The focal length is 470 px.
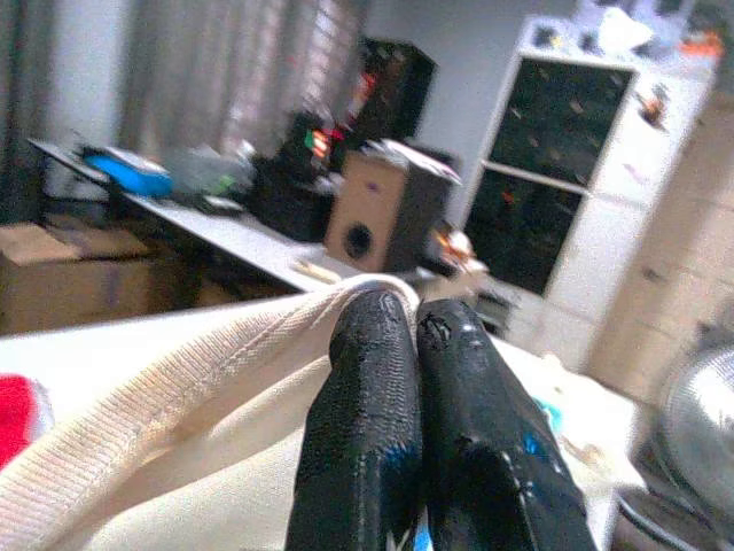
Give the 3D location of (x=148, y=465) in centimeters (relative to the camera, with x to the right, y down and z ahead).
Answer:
(-5.0, 4.3, 10.5)

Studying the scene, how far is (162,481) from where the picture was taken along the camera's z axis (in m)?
0.11

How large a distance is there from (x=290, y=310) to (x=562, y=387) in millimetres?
899

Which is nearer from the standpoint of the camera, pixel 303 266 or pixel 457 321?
pixel 457 321

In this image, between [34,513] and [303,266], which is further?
[303,266]

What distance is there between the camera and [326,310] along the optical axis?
0.324 ft

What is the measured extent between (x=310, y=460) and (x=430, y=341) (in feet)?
0.09

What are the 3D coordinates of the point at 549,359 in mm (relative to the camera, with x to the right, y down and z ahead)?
(370, 170, 947)

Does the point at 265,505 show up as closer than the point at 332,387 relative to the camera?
No

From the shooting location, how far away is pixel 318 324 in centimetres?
10.0

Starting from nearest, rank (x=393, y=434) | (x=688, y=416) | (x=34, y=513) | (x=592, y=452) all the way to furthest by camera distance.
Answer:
(x=393, y=434)
(x=34, y=513)
(x=592, y=452)
(x=688, y=416)

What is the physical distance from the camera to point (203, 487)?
0.11 m

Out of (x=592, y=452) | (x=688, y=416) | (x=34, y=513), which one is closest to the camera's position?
(x=34, y=513)

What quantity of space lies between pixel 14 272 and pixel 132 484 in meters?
1.12

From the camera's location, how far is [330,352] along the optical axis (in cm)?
7.9

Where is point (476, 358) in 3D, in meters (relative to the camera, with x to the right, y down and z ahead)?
(0.016, 0.012, 0.070)

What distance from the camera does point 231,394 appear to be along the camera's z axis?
104 mm

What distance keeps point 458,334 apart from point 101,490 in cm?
8.3

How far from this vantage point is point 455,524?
5.9cm

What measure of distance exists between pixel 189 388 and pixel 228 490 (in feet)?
0.09

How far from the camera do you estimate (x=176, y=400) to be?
0.10m

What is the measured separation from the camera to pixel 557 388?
2.913 ft

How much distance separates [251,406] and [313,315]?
0.03 m
